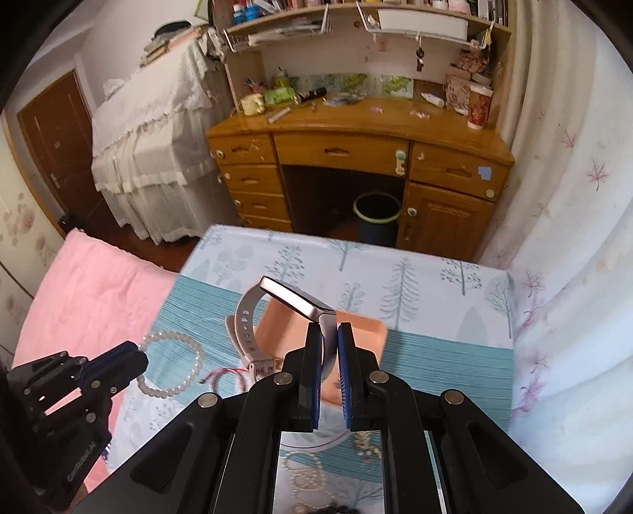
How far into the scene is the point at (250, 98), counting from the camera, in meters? about 0.797 meters
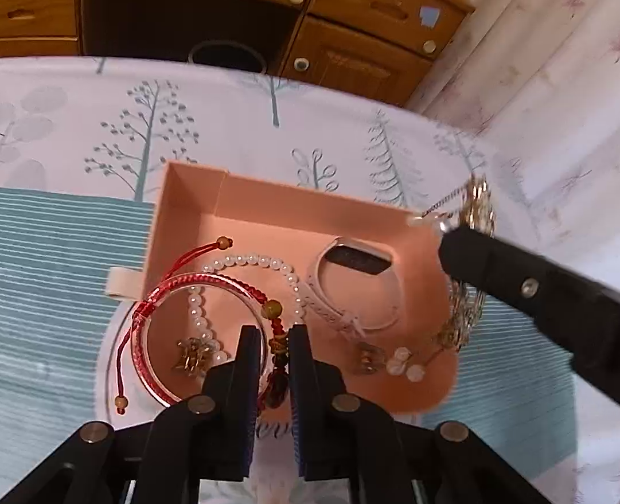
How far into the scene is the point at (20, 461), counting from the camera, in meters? about 0.117 meters
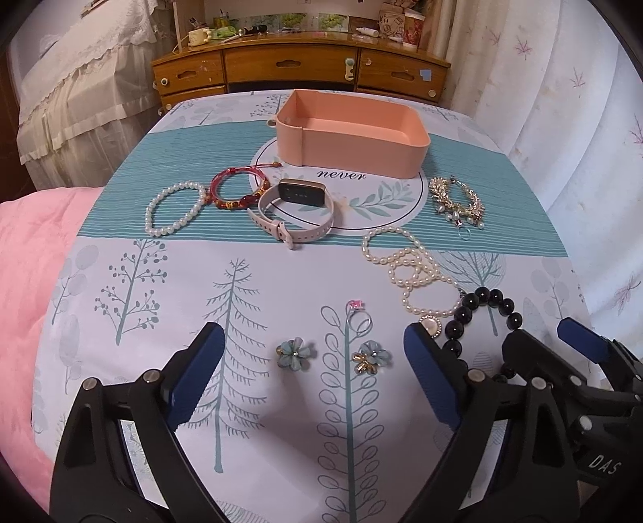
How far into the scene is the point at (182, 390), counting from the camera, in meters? about 0.064 meters
